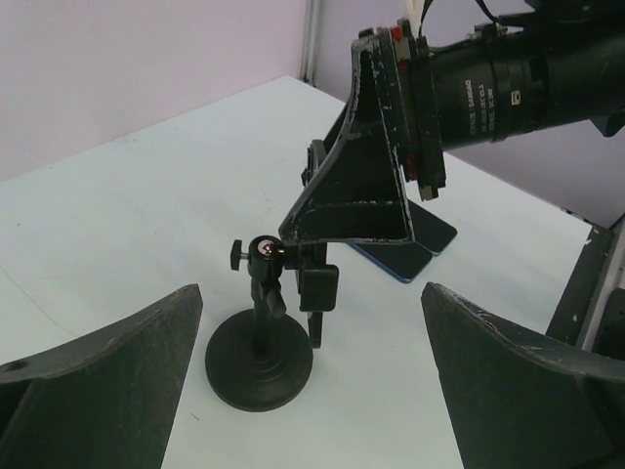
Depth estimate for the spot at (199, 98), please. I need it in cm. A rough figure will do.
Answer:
73 centimetres
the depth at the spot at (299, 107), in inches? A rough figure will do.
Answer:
31 inches
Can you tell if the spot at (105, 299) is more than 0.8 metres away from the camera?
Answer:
Nope
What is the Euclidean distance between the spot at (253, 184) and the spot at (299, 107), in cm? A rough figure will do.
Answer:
27 centimetres
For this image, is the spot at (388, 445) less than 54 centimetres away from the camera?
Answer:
Yep
